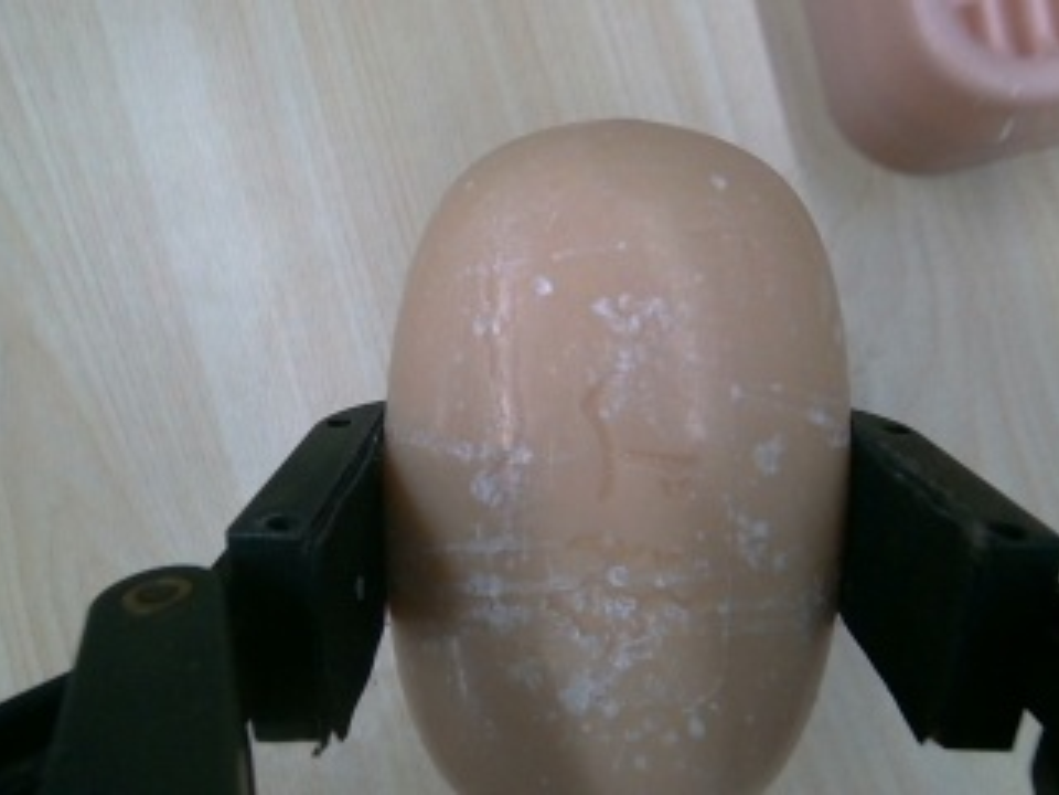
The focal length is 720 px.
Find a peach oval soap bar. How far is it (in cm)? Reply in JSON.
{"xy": [617, 419], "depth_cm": 7.0}
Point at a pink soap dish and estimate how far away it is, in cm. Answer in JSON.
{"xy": [967, 81], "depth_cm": 11.4}
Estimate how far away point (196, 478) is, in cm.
15.2
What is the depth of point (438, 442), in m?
0.075
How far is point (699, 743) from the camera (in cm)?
7.4
